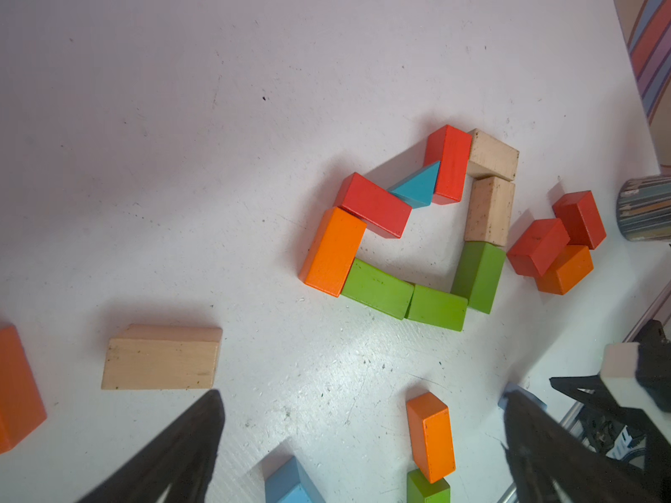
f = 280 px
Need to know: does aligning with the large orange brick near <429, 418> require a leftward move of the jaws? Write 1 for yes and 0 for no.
0
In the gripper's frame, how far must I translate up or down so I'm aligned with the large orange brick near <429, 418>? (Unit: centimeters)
The up/down move of the end effector in its own frame that lines it up with the large orange brick near <429, 418> is 15.0 cm down.
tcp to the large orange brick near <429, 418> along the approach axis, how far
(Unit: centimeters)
9.5 cm along the approach axis.
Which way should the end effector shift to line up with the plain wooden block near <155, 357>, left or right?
Left!
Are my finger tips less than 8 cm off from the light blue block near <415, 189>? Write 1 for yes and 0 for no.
0
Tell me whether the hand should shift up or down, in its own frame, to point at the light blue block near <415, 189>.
To aim directly at the light blue block near <415, 189>, the end effector must shift, in its own frame, up.
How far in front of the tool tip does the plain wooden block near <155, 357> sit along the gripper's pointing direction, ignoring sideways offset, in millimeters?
64 mm along the approach axis.
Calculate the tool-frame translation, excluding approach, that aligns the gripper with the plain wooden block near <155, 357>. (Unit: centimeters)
Move the gripper 12.6 cm to the left and 4.7 cm down.
